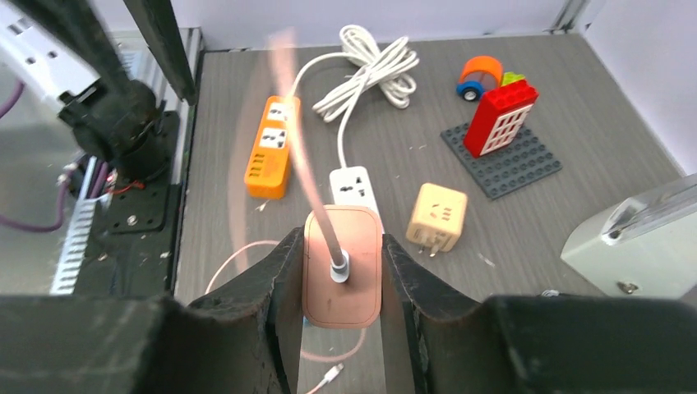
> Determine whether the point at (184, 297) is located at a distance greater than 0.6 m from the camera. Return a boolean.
False
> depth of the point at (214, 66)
~0.604 m.
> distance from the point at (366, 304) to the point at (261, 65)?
~0.577 m.
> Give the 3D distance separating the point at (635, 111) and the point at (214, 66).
~0.708 m.
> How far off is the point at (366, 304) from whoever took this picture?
~0.120 m.
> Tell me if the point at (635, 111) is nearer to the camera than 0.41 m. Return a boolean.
False
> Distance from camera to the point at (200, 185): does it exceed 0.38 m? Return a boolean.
True
